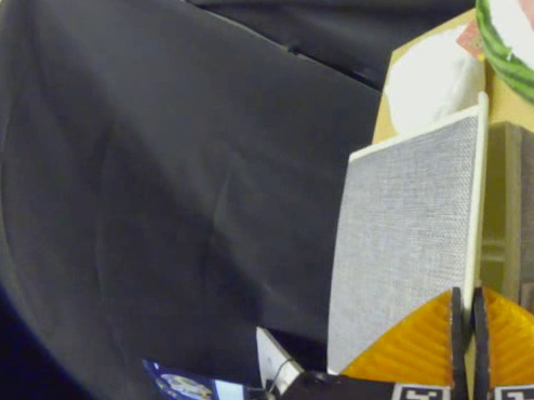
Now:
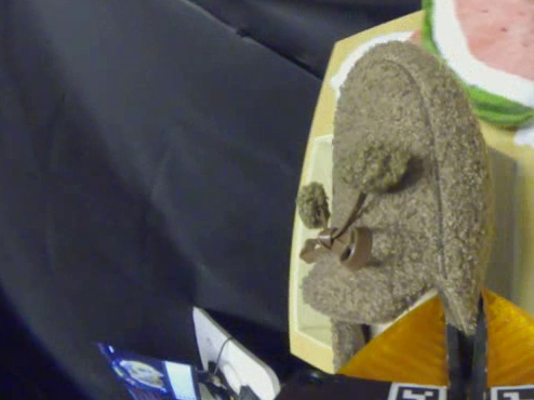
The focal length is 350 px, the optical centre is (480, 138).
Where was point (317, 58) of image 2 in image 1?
[376, 71]
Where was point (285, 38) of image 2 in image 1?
[341, 52]
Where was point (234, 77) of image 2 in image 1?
[290, 95]
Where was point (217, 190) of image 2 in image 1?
[280, 212]
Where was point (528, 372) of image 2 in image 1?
on the gripper
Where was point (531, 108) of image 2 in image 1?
out of view
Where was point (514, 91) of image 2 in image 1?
out of view
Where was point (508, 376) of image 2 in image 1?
on the gripper
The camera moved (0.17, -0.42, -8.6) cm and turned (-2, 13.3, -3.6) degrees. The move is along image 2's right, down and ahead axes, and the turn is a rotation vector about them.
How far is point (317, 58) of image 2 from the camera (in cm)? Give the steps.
In image 1: (376, 71)
Lens distortion: too large to triangulate
Depth by eye ≈ 93.6 cm
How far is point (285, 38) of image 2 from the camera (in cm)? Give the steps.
In image 1: (341, 52)
Lens distortion: too large to triangulate
Depth by eye ≈ 83.2 cm
